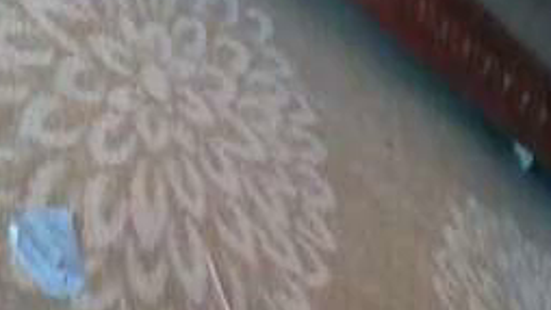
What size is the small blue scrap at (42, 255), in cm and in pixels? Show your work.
Actual span ~ 4.7 cm
Endpoints: (14, 261), (78, 248)
Apparent span = sqrt((78 - 14)**2 + (261 - 248)**2) = 65 px
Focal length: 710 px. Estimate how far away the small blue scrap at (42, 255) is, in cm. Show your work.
Depth = focal length * actual span / apparent span = 710 * 4.7 / 65 = 51.3 cm
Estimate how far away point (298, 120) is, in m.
0.78
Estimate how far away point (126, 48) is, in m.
0.65
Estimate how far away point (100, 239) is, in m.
0.54
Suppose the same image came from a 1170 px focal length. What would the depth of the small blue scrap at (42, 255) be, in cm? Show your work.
Depth = focal length * actual span / apparent span = 1170 * 4.7 / 65 = 84.6 cm
